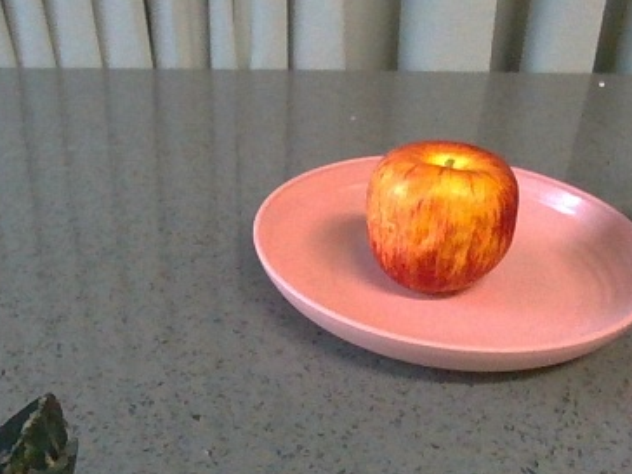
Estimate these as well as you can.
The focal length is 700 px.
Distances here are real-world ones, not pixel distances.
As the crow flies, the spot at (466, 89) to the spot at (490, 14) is 9.4 centimetres.
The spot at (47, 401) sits 9.2 centimetres from the camera.
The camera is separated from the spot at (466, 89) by 67.8 centimetres.
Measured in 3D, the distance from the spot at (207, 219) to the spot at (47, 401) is 32.0 centimetres.
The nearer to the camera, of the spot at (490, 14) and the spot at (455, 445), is the spot at (455, 445).
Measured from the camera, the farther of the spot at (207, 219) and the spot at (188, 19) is the spot at (188, 19).
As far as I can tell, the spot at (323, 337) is 30.4 centimetres from the camera.
